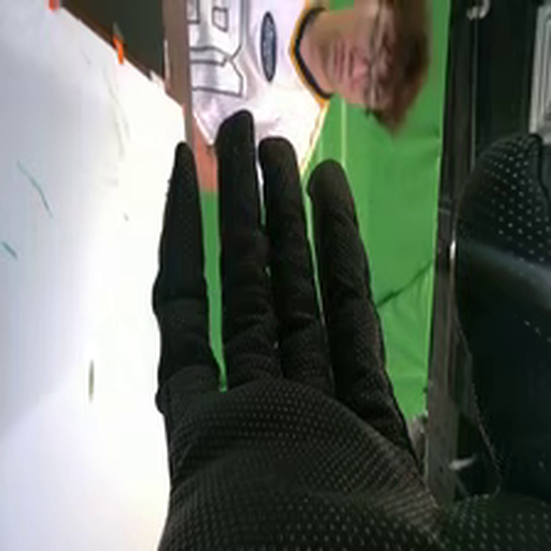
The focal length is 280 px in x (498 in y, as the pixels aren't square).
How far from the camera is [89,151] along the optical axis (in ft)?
0.67

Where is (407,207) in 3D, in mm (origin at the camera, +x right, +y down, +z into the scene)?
(654, -188, 1406)

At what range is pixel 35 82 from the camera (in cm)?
16.1

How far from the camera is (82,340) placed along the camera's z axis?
19.3cm

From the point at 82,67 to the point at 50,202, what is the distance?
0.219ft

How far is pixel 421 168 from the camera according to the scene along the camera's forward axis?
55.44 inches

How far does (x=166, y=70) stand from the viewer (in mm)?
358

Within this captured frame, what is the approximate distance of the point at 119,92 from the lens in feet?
0.81

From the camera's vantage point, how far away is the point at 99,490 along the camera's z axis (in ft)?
0.68

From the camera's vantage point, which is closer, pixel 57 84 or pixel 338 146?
pixel 57 84

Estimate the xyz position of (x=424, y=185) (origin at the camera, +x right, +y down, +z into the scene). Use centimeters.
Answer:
(74.5, -25.2, 141.1)

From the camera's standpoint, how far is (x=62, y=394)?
0.573ft

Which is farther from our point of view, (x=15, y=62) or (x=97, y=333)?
(x=97, y=333)

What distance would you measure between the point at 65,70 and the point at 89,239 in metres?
0.07

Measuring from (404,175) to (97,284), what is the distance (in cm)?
145.6

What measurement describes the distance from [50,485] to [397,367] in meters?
1.43

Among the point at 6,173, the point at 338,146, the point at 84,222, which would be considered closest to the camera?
the point at 6,173

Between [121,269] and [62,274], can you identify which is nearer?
[62,274]

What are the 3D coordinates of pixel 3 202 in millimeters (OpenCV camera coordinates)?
(-140, -20, 141)

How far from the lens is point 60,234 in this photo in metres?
0.18

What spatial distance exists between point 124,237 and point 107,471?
11.0 cm

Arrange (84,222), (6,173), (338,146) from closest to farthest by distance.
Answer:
(6,173) → (84,222) → (338,146)

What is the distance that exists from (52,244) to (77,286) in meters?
0.03
